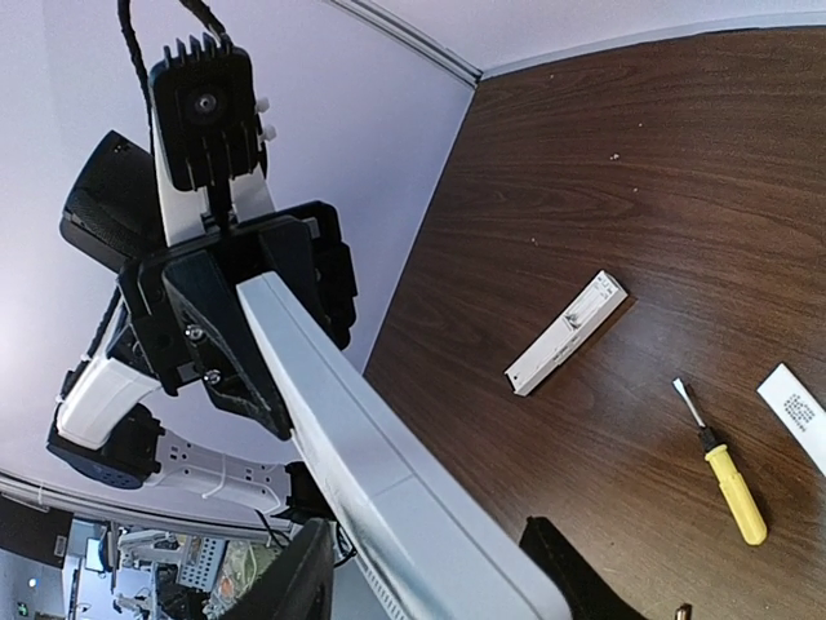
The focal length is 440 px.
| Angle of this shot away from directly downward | 58 degrees |
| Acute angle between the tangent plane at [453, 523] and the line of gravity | 38 degrees |
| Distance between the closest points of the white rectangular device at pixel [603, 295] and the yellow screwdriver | 12 centimeters |
